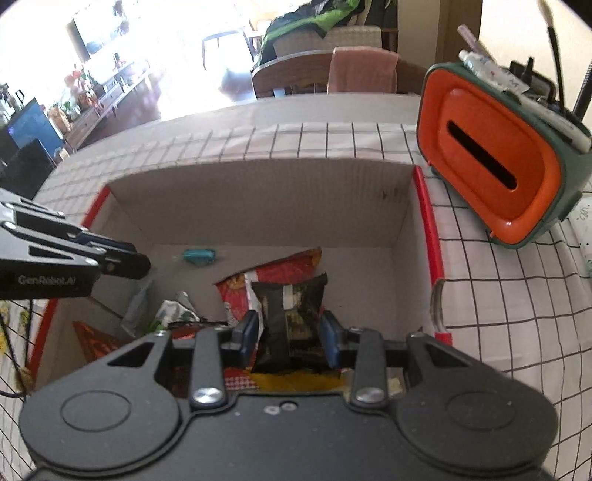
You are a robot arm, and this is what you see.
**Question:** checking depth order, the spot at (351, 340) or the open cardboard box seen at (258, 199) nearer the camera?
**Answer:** That would be the spot at (351, 340).

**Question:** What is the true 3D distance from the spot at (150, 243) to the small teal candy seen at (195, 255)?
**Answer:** ~3.0 inches

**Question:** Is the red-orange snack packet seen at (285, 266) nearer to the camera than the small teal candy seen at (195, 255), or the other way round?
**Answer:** The red-orange snack packet.

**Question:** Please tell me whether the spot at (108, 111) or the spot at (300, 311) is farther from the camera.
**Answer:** the spot at (108, 111)

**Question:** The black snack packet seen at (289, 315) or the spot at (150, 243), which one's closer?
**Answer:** The black snack packet seen at (289, 315) is closest.

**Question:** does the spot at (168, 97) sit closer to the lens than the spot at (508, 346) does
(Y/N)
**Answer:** N.

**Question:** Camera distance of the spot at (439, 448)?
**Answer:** It's 1.5 inches away.

